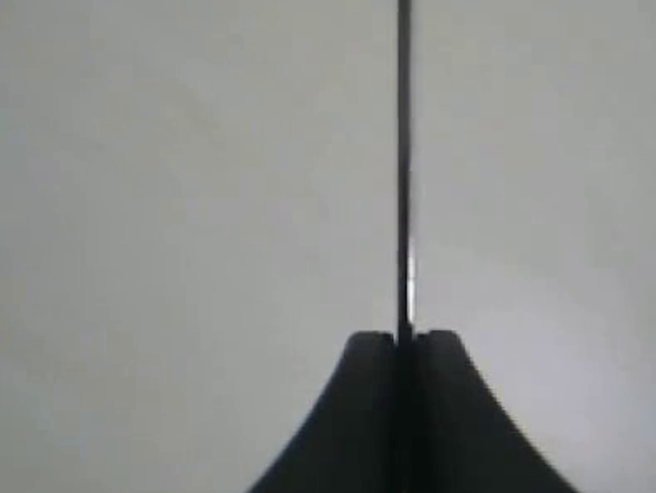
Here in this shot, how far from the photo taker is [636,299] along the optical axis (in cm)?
38.4

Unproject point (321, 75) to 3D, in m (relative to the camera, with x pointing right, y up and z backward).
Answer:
(-0.003, 0.060, -0.285)

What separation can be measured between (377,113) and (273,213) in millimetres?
54

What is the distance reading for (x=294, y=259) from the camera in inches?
11.65

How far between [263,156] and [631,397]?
0.230 m

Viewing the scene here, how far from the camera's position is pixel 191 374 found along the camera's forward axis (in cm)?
28.8

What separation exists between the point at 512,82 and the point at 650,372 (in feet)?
0.561

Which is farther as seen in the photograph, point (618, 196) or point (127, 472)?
point (618, 196)

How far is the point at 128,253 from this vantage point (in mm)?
268

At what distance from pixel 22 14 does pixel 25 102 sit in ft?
0.082

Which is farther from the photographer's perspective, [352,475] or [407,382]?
[407,382]

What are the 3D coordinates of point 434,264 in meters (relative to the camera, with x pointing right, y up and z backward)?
(0.042, -0.007, -0.326)

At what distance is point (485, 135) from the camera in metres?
0.323

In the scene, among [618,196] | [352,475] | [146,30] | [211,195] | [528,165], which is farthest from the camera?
[618,196]

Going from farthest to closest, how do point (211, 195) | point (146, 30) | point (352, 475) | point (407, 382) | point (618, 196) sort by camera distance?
point (618, 196)
point (211, 195)
point (146, 30)
point (407, 382)
point (352, 475)

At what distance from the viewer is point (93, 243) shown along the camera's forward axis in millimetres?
262

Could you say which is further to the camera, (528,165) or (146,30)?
(528,165)

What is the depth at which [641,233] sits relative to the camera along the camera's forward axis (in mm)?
377

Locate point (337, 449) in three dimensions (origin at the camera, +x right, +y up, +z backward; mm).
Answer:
(1, -21, -86)

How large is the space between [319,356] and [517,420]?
0.108 meters

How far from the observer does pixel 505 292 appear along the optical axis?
0.345m

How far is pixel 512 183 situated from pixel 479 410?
25.2 cm

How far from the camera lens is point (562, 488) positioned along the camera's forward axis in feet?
0.257
